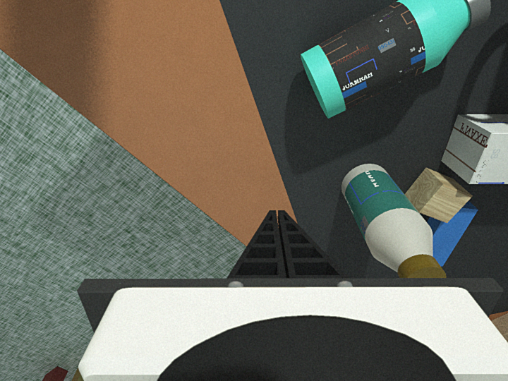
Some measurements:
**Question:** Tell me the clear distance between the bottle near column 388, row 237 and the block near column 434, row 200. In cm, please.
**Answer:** 2

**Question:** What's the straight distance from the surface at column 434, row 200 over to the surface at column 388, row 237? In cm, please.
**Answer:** 10

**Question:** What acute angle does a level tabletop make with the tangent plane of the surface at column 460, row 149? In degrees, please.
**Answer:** 90

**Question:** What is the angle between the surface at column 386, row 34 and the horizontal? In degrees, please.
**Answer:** 37

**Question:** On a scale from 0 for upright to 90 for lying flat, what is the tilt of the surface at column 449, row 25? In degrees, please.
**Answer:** 58

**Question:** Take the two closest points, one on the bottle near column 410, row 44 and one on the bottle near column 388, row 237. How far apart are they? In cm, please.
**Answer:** 8

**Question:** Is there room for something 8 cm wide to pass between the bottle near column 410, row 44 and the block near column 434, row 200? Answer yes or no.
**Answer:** yes

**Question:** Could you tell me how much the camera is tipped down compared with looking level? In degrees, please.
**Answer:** 58

